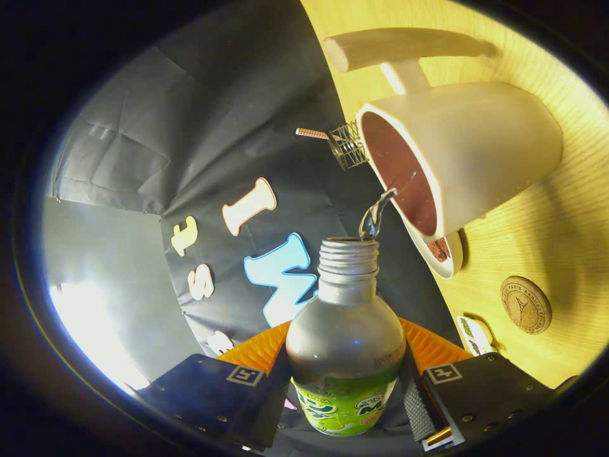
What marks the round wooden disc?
A dark circular printed design

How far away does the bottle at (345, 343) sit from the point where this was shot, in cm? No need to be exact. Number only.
8

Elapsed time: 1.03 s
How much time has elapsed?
1.03 seconds have elapsed.

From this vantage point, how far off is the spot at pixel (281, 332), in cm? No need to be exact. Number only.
12

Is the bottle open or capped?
Open, no cap

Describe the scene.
A gripper with orange fingers holds a silver and green bottle near the mouth of a large pale vessel with a wooden handle, with what looks like liquid between them. The vessel stands on a light wood surface with a round wooden disc nearby. Colourful letter shapes are on a dark sheet to the left.

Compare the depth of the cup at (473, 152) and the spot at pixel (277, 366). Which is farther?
spot at pixel (277, 366)

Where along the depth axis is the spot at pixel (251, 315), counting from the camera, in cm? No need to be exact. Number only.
75

